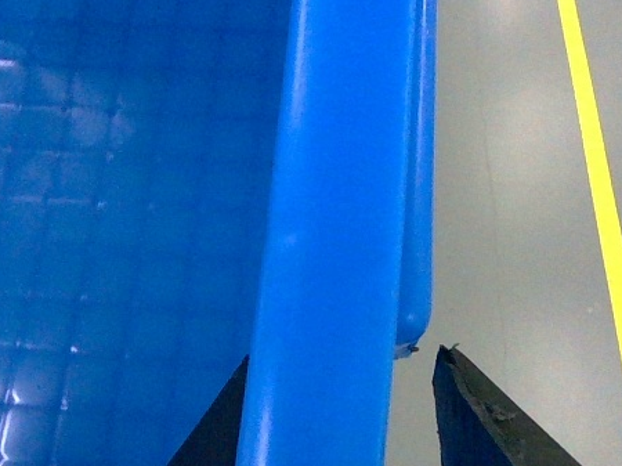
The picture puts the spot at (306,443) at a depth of seven centimetres.
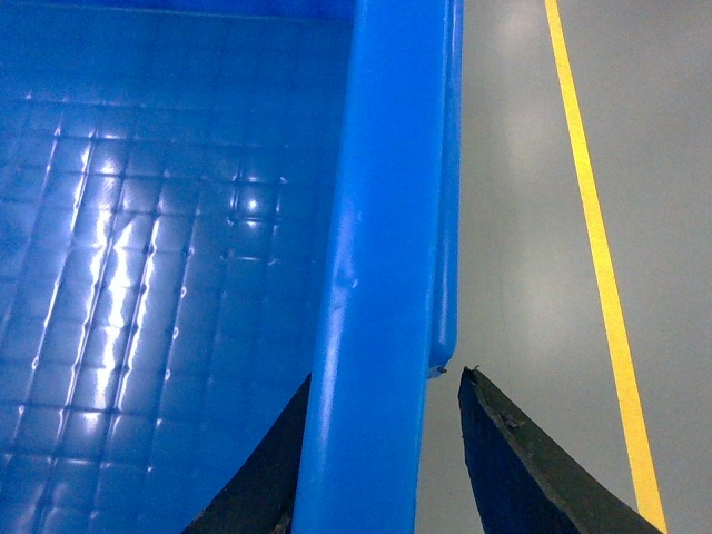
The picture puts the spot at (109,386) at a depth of twenty-two centimetres.
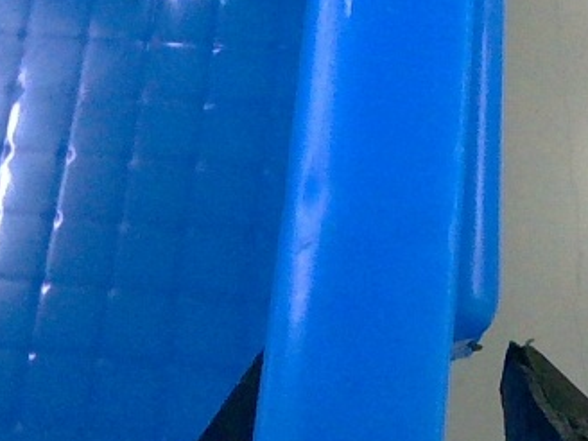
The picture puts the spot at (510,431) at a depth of nine centimetres.
